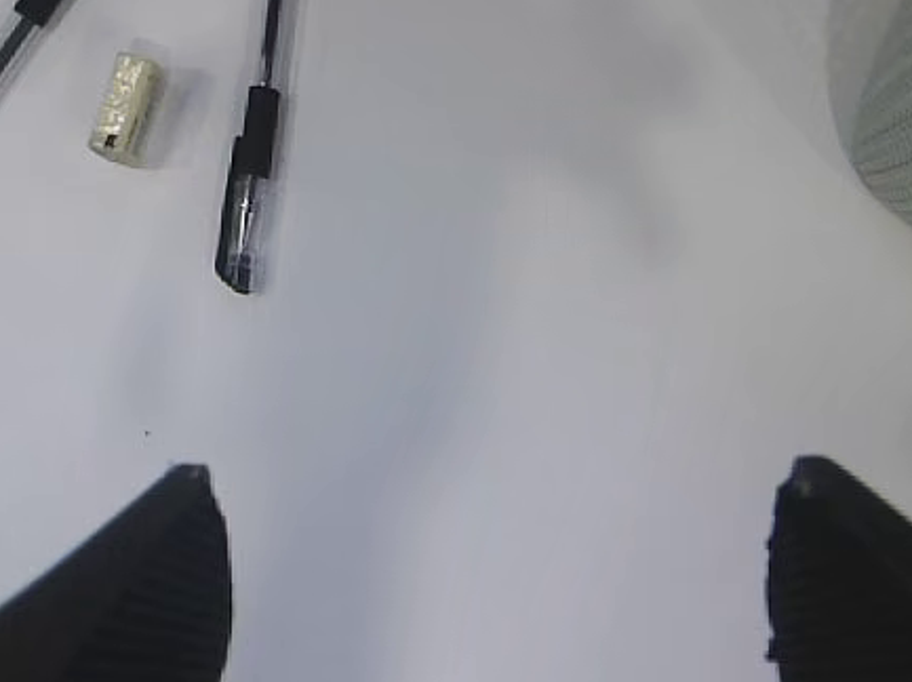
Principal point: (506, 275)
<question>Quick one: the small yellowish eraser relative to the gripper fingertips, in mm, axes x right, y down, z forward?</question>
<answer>(-114, -85, 202)</answer>
